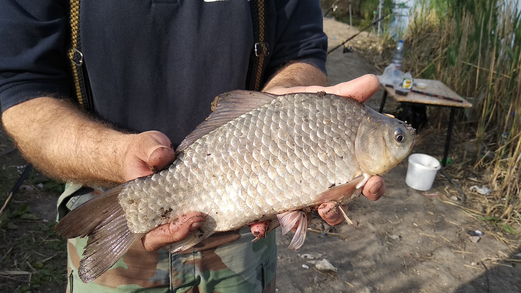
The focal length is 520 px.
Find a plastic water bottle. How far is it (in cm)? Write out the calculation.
Position in the image: (397, 64)
Edge pixels: (397, 85), (400, 40)
Apparent size = √((400 - 397)² + (85 - 40)²) = 45 px
Real size ≈ 27.0 cm
Distance from the camera = focal length · real size / apparent size = 520 · 27.0 / 45 = 312.0 cm
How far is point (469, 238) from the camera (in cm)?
198.5
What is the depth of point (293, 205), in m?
1.008
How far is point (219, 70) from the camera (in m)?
1.150
